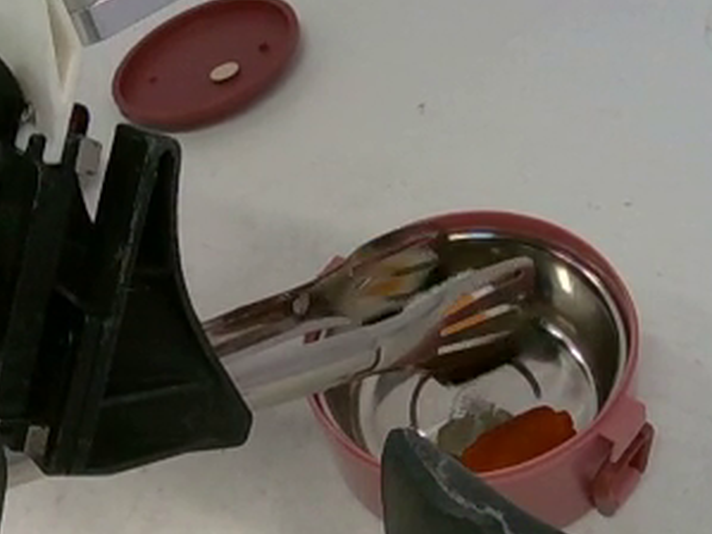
In the depth comparison of the point at <294, 425> and the point at <322, 98>, the closer one is the point at <294, 425>.
A string stretched from the point at <177, 56> to the point at <79, 530> would measure 385 mm.
In camera coordinates, the point at <177, 56> has a depth of 710 mm.
distance from the point at <322, 98> to the point at <294, 425> is roughly 257 mm
distance from the point at <598, 34> to the point at <701, 41> is roughly 60 mm
As far as I can tell, the point at <320, 191> is 589 mm from the camera.
